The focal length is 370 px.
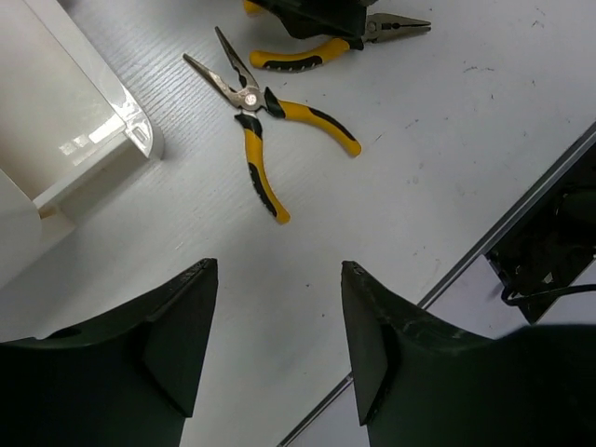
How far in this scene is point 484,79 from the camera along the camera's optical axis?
0.352 m

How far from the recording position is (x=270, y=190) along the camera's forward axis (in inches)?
12.12

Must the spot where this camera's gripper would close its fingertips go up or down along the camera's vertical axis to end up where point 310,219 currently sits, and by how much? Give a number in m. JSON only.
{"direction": "up", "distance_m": 0.024}

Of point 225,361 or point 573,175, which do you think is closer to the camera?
point 225,361

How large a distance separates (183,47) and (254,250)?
0.173 meters

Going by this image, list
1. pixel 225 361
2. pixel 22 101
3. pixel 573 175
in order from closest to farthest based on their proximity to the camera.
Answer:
pixel 22 101 → pixel 225 361 → pixel 573 175

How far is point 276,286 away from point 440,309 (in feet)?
0.589

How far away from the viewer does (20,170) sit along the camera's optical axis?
0.877 ft

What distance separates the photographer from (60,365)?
5.1cm

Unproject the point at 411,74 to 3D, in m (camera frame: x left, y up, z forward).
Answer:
(-0.110, 0.139, 0.333)

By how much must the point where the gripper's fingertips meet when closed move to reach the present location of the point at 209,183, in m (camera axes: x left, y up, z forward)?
(0.062, 0.053, 0.155)

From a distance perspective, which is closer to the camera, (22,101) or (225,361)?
(22,101)

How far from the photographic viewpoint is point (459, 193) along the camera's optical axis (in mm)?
366

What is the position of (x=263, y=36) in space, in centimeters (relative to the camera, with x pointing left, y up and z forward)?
(2.3, 15.5, 29.6)

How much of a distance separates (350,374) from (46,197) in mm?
307

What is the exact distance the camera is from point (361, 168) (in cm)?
33.5

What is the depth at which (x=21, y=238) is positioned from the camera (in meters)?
0.197

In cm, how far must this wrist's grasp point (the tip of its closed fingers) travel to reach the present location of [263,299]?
19.0

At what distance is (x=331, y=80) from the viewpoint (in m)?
0.315

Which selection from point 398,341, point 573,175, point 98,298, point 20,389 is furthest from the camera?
point 573,175

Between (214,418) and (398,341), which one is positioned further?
(214,418)

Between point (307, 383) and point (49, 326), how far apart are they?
233 mm

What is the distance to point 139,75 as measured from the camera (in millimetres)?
279

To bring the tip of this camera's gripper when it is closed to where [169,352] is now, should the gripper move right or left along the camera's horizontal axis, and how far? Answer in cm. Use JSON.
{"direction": "left", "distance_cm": 2.6}

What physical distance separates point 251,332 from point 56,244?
176 mm

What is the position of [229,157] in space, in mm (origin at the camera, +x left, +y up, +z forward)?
(51, 58, 305)
